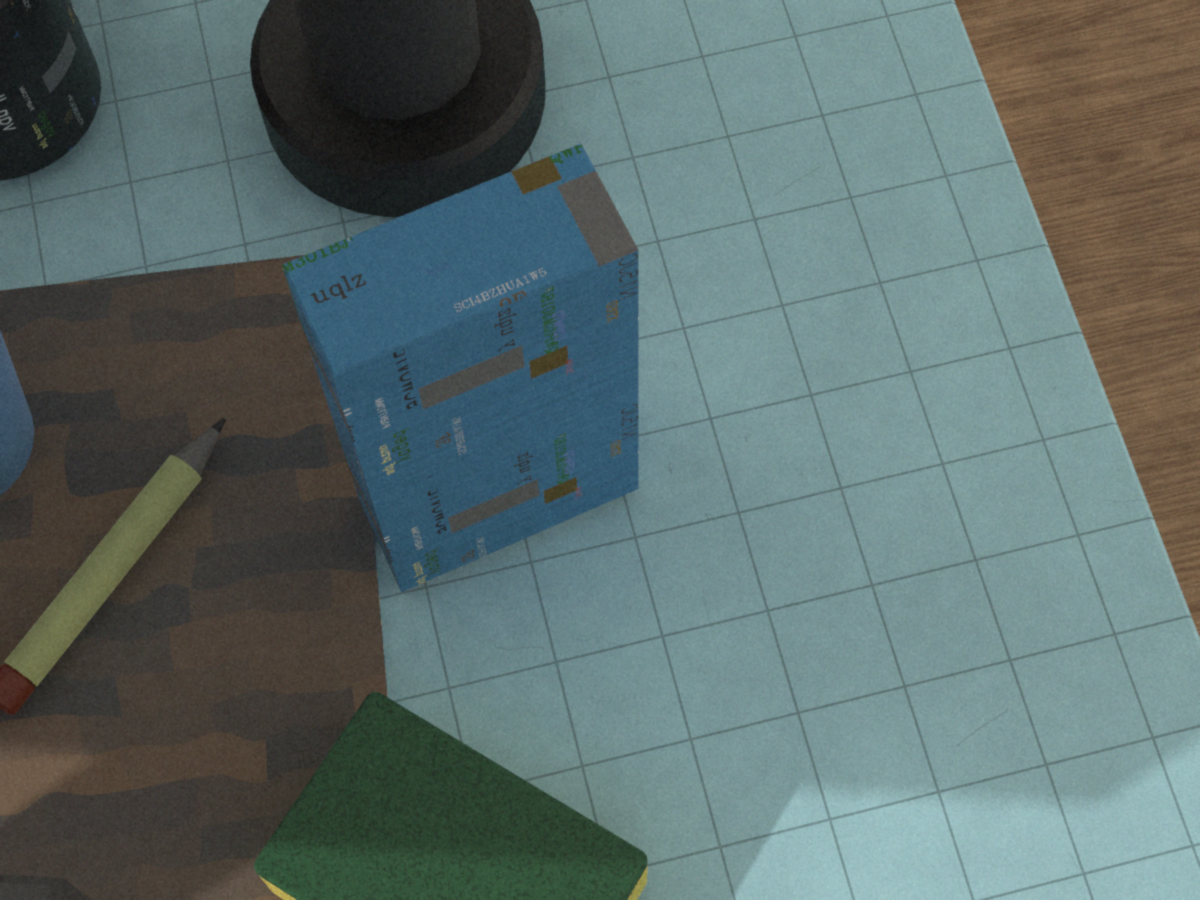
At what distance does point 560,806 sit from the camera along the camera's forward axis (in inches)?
25.07

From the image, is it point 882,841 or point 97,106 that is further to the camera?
point 97,106

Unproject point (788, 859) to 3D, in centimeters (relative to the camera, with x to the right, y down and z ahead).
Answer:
(6.1, 13.3, 66.4)

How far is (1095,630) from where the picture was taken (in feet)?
2.274

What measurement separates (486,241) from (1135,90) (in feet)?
4.724

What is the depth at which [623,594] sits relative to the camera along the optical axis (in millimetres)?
701

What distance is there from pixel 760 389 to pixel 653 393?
0.126 ft

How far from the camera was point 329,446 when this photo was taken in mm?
723

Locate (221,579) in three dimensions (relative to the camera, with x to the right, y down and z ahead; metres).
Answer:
(-0.131, 0.045, 0.704)

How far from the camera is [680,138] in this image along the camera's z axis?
77.4 cm

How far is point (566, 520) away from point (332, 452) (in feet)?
0.285

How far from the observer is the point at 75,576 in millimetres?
692

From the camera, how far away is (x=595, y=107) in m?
0.780

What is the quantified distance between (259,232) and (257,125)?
4.7 cm

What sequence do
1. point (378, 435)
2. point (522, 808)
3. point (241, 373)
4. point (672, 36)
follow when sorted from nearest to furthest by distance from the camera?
point (378, 435) < point (522, 808) < point (241, 373) < point (672, 36)

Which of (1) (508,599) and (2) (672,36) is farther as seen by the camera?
(2) (672,36)

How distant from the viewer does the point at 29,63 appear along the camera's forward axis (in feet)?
2.352
